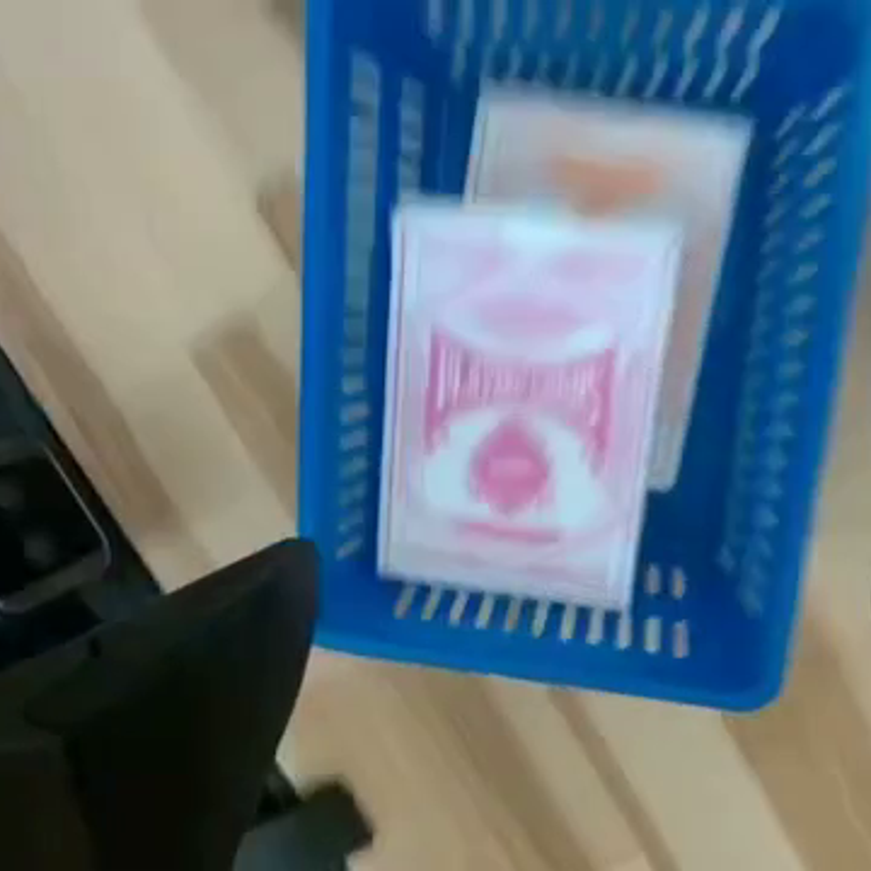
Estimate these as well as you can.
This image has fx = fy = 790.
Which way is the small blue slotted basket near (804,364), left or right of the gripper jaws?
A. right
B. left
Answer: A
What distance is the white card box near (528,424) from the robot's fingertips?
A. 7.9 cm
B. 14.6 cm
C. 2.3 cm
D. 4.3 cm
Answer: A
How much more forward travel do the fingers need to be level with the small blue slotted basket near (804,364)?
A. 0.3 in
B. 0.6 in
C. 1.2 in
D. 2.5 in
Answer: D
